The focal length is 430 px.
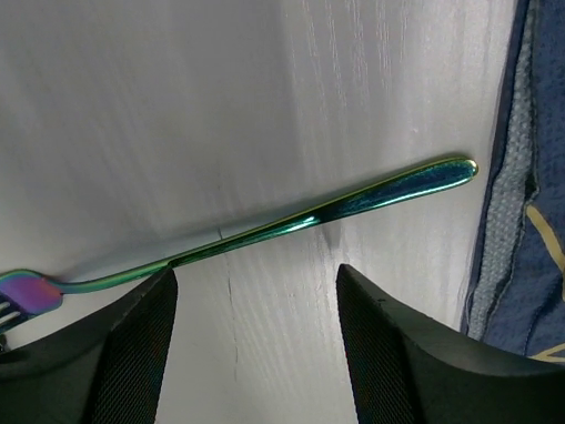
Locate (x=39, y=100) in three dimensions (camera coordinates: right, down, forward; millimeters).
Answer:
(-66, -30, 115)

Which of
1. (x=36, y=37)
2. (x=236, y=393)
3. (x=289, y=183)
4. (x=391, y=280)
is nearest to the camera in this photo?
(x=36, y=37)

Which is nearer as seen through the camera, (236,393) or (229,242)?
(229,242)

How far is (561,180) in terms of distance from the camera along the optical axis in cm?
13.4

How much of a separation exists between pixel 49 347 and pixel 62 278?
0.091 meters

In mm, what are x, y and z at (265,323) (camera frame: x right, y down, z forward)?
(-7, 47, 182)

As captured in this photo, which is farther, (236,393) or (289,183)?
(236,393)

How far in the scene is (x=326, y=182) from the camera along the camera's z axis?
13.7 centimetres

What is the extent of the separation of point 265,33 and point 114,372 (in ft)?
0.279

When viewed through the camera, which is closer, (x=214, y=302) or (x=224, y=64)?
(x=224, y=64)

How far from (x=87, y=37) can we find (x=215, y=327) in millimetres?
122

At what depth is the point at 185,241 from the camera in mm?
150

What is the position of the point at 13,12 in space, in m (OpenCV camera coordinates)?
(-0.065, -0.048, 0.101)

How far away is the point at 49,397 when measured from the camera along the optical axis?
58 millimetres

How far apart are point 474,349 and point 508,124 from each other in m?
0.074

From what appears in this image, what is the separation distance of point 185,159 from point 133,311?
50 millimetres

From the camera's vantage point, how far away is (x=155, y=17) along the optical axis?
0.340ft

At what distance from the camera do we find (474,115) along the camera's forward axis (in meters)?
0.125

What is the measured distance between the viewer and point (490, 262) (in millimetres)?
160

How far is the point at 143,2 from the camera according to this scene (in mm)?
101

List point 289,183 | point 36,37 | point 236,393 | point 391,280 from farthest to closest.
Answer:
1. point 236,393
2. point 391,280
3. point 289,183
4. point 36,37

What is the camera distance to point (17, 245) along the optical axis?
148 mm

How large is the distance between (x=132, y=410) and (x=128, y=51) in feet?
0.285
